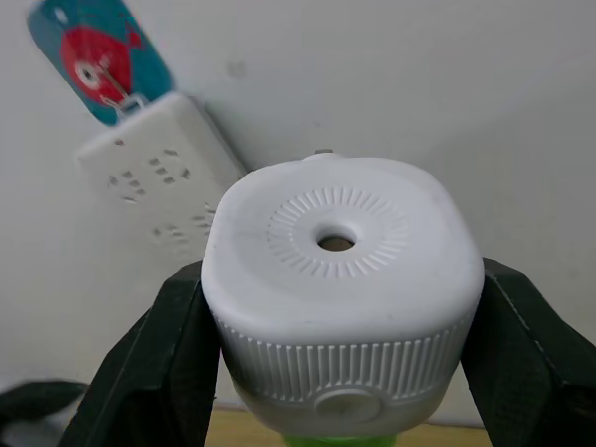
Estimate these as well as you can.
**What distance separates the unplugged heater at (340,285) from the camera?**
About 0.071 meters

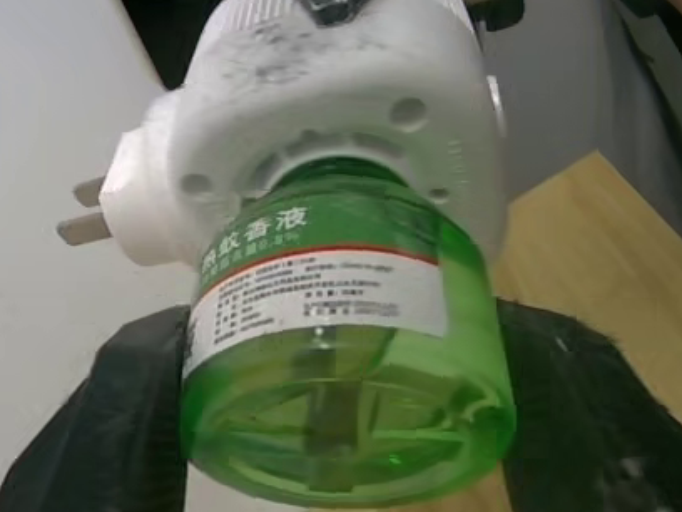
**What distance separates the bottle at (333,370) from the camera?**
About 0.070 meters

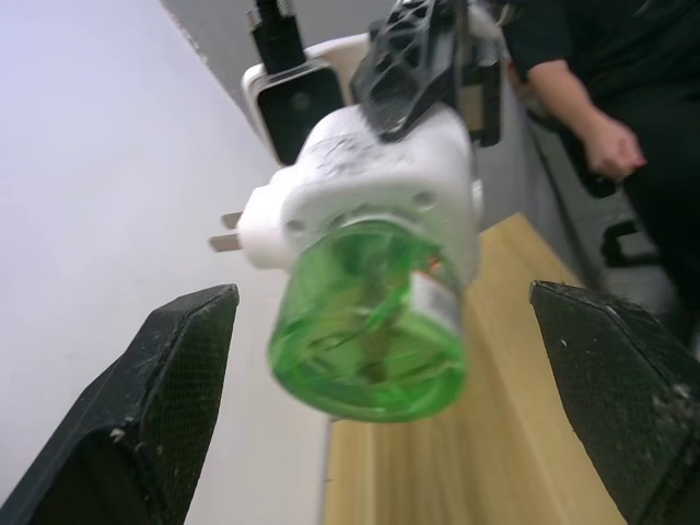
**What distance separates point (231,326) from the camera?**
About 0.096 meters

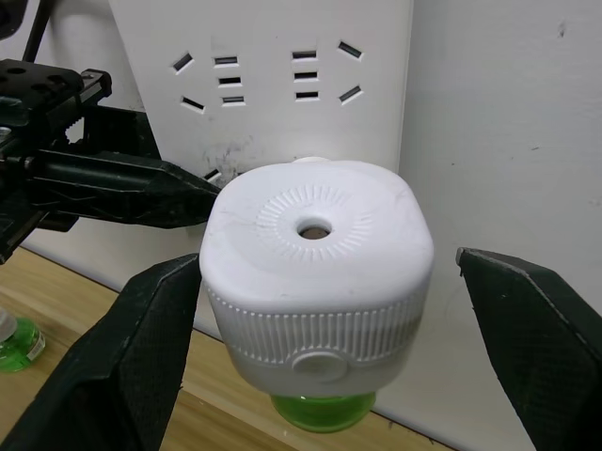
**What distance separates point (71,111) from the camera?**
About 0.138 meters

